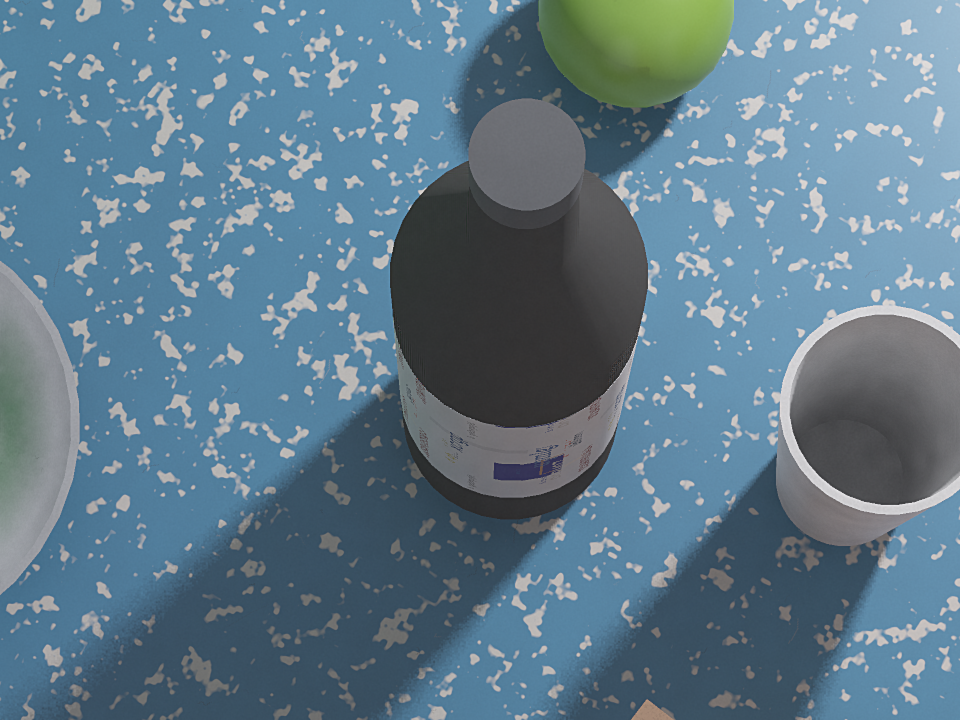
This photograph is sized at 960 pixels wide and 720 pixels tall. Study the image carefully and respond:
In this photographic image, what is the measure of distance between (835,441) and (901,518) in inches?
3.93

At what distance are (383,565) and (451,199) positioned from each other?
0.231 m

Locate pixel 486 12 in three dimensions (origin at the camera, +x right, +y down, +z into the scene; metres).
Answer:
(0.002, -0.127, 1.082)

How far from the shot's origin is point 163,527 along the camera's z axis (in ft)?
3.400

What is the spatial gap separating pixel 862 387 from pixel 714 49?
0.130m

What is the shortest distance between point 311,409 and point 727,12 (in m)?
0.203

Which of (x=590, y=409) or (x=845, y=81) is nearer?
(x=590, y=409)

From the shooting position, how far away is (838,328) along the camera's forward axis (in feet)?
3.089

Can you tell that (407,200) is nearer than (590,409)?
No

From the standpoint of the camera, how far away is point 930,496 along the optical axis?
0.950 metres

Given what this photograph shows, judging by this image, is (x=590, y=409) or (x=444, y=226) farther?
(x=590, y=409)

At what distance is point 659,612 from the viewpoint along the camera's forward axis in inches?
40.54

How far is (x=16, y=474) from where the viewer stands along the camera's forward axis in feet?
3.380

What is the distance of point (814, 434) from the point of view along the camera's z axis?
1.041 m

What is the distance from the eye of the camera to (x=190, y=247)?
1.061 metres

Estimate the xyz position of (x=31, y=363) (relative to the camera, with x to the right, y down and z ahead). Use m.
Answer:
(-0.157, 0.001, 1.032)

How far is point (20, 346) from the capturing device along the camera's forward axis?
1.034 meters
